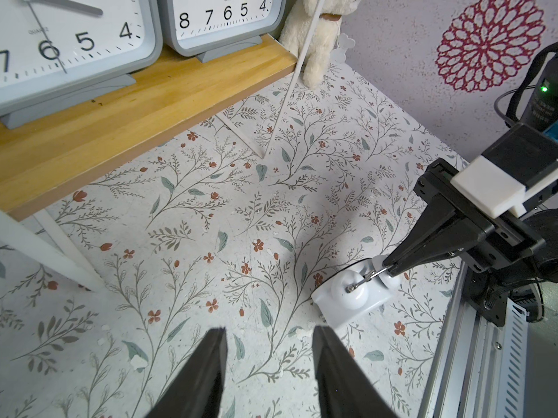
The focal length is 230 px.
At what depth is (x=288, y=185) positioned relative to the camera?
0.385 metres

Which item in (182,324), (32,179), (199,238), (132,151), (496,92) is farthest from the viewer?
(496,92)

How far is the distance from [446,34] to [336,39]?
281mm

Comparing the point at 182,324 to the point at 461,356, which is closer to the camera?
the point at 182,324

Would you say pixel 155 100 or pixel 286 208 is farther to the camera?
pixel 286 208

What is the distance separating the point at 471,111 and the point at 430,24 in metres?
0.218

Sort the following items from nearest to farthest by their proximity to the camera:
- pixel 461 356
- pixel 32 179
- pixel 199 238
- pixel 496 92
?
1. pixel 32 179
2. pixel 199 238
3. pixel 461 356
4. pixel 496 92

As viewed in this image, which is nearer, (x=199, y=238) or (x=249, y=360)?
(x=249, y=360)

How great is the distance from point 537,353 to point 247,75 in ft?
1.919

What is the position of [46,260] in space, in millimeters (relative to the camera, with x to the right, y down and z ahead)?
(-162, 33, 160)

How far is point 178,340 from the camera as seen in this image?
0.251 metres

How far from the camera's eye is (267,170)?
386mm

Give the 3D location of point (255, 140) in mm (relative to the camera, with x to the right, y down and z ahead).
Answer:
(-43, -111, 404)

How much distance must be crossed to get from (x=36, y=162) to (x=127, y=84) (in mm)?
79

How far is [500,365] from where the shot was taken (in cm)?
35.5

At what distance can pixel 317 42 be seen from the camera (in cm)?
47.9

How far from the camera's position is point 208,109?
0.193m

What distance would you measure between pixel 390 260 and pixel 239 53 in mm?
248

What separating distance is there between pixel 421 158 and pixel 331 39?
0.311 metres

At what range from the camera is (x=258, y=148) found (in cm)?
40.1

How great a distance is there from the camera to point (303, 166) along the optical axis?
1.360 feet

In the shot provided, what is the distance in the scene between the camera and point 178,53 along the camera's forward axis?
8.08 inches

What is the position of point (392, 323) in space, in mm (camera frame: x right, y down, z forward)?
(160, 152, 335)
